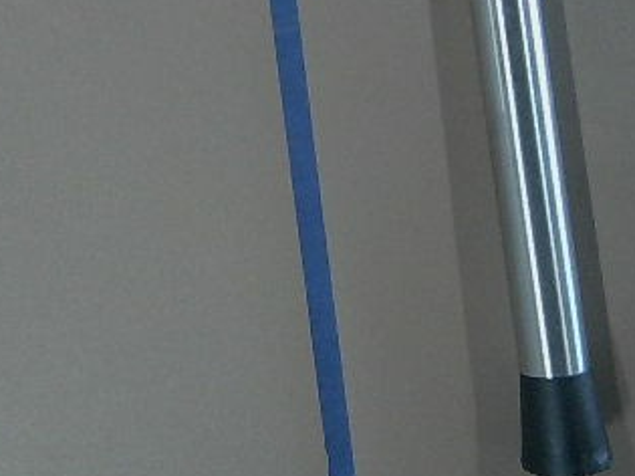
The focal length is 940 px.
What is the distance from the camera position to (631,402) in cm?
35.4

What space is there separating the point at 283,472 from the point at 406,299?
7.9 cm

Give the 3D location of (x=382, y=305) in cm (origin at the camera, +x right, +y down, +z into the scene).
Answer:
(2.4, 2.5, 34.8)

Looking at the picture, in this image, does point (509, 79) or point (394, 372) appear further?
point (394, 372)

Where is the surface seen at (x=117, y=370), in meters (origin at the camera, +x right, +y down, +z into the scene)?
(-0.073, 0.048, 0.349)

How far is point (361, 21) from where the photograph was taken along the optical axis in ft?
1.102

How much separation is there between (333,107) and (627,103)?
0.108m

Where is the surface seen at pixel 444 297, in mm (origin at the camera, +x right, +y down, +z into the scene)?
(47, 22, 348)

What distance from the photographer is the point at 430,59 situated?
0.338m

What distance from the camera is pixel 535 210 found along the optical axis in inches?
12.85

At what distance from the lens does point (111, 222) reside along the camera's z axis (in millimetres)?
342

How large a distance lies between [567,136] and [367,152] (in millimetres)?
74

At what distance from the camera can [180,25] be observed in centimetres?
33.5

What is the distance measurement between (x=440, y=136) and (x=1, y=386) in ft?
0.606

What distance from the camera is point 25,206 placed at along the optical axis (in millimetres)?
341

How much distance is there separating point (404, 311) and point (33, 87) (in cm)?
15.7

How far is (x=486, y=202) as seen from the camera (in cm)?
34.4

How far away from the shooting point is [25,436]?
0.351m

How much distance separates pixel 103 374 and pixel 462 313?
0.134 meters

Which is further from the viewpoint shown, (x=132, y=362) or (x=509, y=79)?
(x=132, y=362)

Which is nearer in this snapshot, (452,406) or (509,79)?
(509,79)
